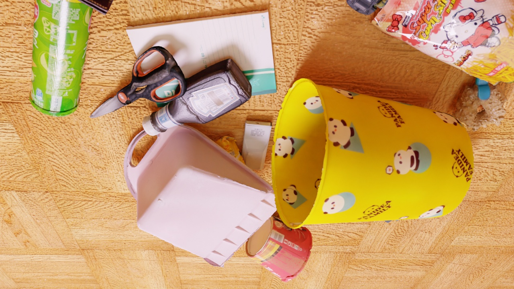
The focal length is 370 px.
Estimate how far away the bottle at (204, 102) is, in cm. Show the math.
Edge pixels: (144, 130), (244, 75)
Real span ≈ 18.7 cm
Apparent span = sqrt((244 - 144)^2 + (130 - 75)^2) = 114 px
Depth = focal length * real span / apparent span = 370 * 18.7 / 114 = 60.7 cm
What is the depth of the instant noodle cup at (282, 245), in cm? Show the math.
Edge pixels: (253, 233), (302, 269)
Real span ≈ 14.4 cm
Apparent span = sqrt((302 - 253)^2 + (269 - 233)^2) = 61 px
Depth = focal length * real span / apparent span = 370 * 14.4 / 61 = 87.3 cm
